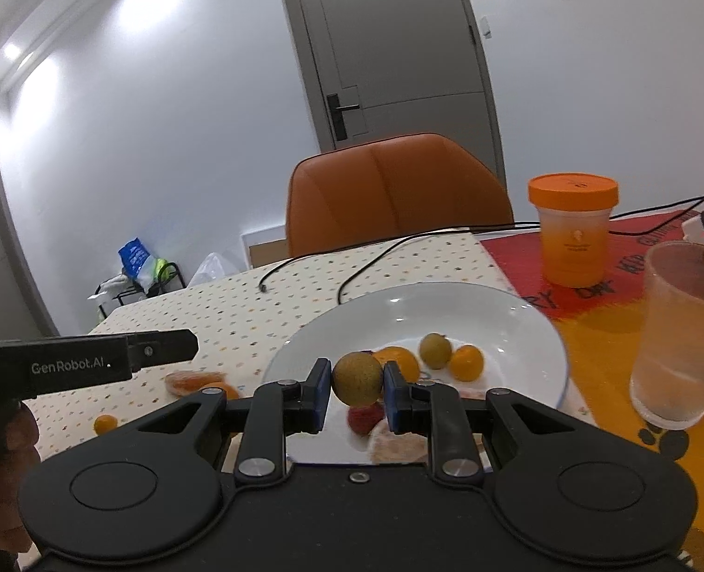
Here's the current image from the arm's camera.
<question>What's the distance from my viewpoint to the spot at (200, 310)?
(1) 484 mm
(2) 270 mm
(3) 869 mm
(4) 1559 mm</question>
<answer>1</answer>
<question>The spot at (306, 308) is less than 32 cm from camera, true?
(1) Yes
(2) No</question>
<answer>2</answer>
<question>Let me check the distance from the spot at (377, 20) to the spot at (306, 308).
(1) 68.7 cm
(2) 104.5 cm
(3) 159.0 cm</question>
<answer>3</answer>
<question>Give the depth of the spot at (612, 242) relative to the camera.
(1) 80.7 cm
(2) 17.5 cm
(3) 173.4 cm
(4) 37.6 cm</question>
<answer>4</answer>
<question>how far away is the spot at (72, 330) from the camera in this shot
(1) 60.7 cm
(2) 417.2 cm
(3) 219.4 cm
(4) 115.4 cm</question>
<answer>3</answer>
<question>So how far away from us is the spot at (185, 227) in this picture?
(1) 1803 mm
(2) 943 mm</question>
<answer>1</answer>
